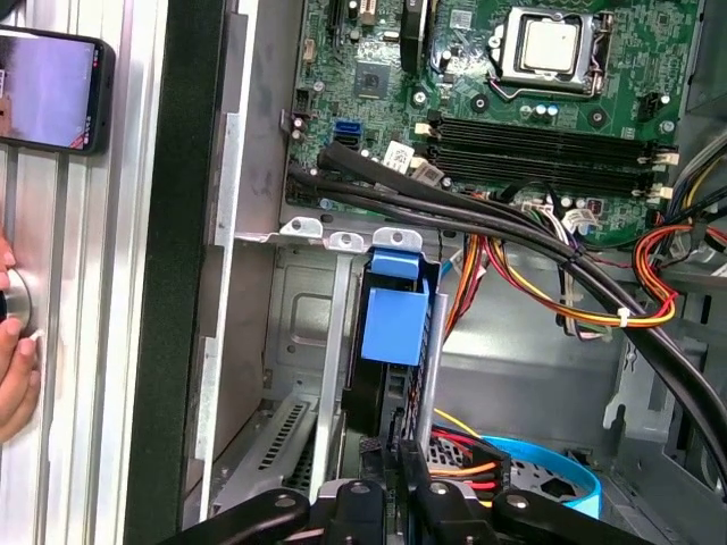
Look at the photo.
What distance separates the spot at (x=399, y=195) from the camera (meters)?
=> 0.232m
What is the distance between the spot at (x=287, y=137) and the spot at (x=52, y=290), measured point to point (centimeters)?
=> 21.6cm
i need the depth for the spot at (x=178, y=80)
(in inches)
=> 5.7in
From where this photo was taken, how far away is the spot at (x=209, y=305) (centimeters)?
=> 15.5cm
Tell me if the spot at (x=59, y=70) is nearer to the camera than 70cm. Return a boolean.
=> True
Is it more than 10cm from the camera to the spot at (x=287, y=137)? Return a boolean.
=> True
